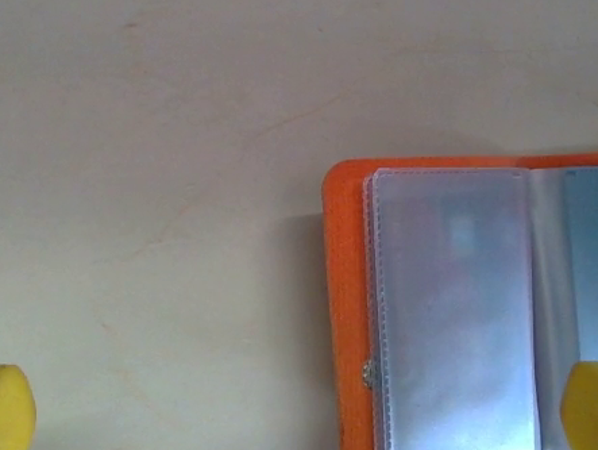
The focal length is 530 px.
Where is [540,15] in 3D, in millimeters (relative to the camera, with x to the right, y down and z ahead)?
(78, -68, 169)

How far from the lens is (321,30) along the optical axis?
150 mm

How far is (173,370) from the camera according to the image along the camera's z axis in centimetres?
14.1

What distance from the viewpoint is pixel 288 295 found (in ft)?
0.488

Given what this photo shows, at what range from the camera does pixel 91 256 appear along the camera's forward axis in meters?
0.136

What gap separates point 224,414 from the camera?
14.5 centimetres

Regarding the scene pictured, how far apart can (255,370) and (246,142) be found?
0.205ft

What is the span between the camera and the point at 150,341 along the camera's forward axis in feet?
0.458

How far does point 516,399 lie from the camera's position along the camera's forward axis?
14.6 cm

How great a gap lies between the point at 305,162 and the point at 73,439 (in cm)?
9.4

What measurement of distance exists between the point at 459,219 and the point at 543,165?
51mm

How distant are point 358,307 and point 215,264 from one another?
41 mm

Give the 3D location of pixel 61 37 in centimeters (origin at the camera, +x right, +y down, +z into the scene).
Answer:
(-6.1, -4.8, 13.3)

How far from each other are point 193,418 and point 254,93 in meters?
0.089

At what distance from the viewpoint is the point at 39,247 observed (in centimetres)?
13.2

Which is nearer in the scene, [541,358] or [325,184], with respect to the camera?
[325,184]

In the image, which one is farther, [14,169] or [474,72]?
[474,72]

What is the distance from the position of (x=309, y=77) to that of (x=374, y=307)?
0.067 metres

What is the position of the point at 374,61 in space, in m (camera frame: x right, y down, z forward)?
(0.022, -0.048, 0.155)

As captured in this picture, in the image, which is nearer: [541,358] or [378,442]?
[378,442]

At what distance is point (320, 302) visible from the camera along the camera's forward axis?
0.496 ft
